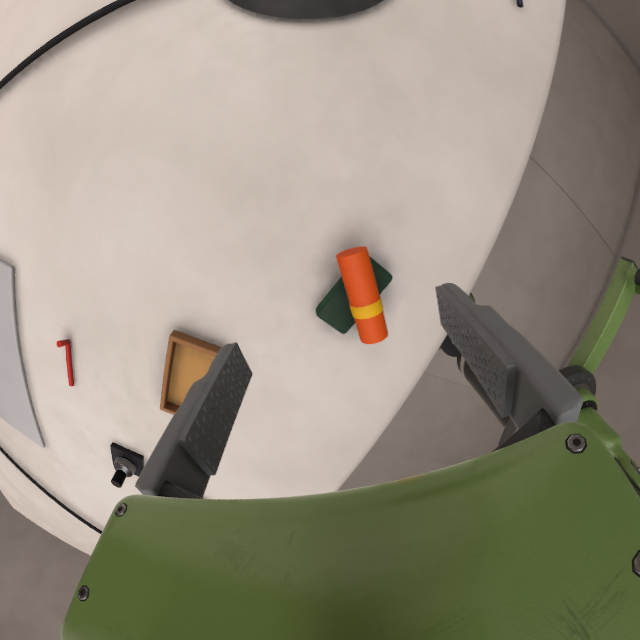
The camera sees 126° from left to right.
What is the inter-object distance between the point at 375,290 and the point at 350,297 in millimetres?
29

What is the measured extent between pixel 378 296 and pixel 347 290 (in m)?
0.036

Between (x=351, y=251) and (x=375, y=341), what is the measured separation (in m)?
0.109

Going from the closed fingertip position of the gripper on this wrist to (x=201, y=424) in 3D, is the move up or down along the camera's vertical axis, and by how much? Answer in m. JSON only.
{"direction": "down", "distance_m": 0.032}

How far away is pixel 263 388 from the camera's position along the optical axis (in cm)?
42.9

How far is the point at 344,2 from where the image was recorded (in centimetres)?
20.6

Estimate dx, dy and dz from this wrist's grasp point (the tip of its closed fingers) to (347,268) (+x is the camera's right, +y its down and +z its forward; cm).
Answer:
(2.0, -6.2, 16.0)

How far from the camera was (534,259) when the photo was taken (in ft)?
3.804

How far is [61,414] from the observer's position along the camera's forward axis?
17.44 inches

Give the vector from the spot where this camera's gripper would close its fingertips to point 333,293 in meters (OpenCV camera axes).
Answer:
(0.007, -0.039, 0.207)

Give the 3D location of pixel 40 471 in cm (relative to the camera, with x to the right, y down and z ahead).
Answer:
(-92.9, 50.3, 54.6)

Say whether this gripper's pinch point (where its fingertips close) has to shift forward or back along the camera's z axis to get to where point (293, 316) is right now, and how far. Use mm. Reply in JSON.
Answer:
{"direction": "forward", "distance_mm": 240}

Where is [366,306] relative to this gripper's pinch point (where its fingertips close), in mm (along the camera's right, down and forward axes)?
(43, -22, 174)

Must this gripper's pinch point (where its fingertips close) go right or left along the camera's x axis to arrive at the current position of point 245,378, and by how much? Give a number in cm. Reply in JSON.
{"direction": "left", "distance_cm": 4.8}

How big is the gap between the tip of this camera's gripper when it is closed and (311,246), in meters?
0.228

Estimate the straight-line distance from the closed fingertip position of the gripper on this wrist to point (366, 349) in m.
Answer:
0.276

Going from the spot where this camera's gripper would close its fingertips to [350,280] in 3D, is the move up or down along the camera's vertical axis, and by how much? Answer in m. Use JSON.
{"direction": "up", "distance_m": 0.050}

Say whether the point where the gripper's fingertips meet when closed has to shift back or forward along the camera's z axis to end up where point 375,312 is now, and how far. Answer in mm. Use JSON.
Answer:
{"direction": "forward", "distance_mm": 179}

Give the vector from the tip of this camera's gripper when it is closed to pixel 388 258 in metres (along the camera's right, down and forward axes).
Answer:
(0.079, -0.086, 0.216)

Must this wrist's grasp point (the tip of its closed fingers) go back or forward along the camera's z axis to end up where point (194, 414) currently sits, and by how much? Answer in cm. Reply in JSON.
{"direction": "back", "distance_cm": 4.6}
